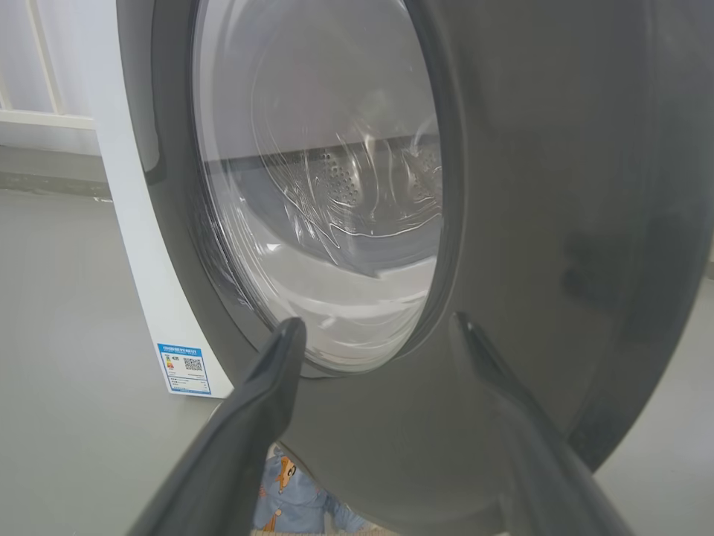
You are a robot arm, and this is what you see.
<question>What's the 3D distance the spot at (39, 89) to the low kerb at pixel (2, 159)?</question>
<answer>It's about 32.8 centimeters.</answer>
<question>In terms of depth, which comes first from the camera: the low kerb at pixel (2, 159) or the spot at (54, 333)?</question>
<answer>Should be the spot at (54, 333).</answer>
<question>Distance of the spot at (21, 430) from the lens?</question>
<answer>About 58.2 centimeters from the camera.</answer>
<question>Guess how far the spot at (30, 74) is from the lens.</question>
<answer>About 108.8 centimeters from the camera.</answer>
